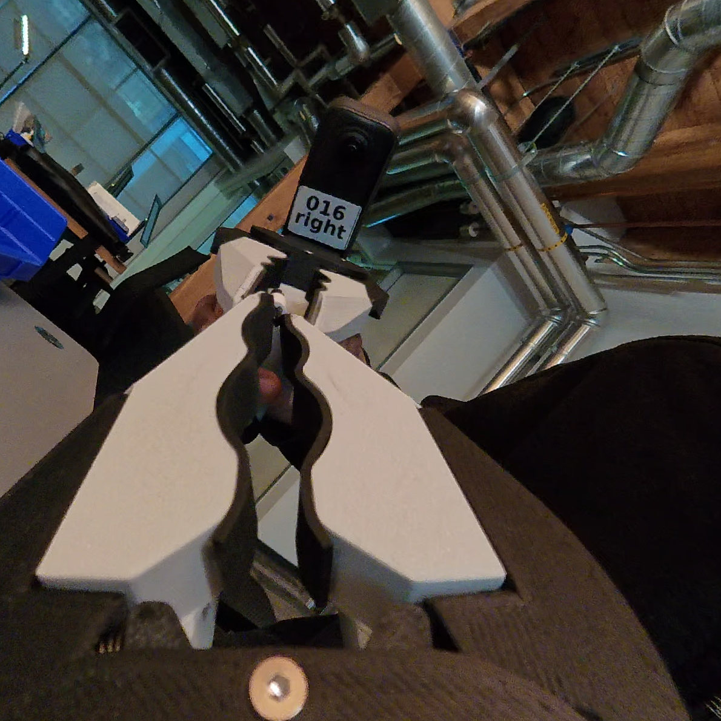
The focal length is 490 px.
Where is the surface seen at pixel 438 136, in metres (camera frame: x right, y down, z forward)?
(0.415, -1.286, 2.884)

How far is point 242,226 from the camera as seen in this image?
9.162ft

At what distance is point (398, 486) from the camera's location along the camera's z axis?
80 mm

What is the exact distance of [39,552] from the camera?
0.061 metres

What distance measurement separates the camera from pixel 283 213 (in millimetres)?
2861

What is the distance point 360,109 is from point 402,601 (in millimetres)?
258

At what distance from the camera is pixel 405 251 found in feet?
14.086

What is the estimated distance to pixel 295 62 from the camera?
12.597 feet

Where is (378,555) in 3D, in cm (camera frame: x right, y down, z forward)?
(0.2, 2.7, 6.9)

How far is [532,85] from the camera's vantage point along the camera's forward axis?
335.1 centimetres

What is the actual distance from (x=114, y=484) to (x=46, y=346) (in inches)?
17.47

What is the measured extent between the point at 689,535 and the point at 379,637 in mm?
253

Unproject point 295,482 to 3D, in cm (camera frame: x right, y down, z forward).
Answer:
(-45.9, 80.2, 320.3)

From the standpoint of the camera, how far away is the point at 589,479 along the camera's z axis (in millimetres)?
307

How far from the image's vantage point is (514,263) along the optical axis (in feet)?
10.604
